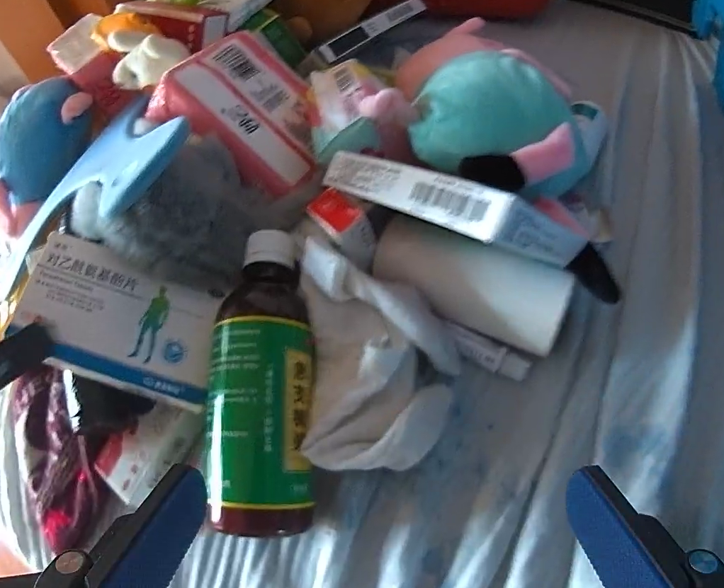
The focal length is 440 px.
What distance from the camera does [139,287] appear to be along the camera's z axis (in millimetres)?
202

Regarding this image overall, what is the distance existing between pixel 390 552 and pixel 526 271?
14.4 cm

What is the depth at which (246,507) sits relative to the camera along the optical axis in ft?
0.544

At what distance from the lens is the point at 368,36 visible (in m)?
0.333

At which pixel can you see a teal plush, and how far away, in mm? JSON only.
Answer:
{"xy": [495, 120], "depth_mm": 189}

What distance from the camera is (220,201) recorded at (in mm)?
222

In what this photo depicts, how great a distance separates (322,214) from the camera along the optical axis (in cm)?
20.3

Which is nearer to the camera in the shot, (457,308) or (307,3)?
(457,308)

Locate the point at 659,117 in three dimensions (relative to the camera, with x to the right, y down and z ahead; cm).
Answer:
(23.3, -14.9, 27.1)

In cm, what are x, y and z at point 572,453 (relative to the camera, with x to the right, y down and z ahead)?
(9.8, 7.3, 17.7)

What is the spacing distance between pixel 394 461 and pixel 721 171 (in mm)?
307

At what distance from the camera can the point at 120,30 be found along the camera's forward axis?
0.226 m

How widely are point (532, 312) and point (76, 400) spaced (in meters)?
0.237

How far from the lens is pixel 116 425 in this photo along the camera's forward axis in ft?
0.676

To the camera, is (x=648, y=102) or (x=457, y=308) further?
(x=648, y=102)

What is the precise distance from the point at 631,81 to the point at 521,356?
0.289 m

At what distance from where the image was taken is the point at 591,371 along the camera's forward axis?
0.194 m

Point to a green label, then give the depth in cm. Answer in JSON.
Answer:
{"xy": [261, 382], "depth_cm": 18.3}

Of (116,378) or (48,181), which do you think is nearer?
(116,378)
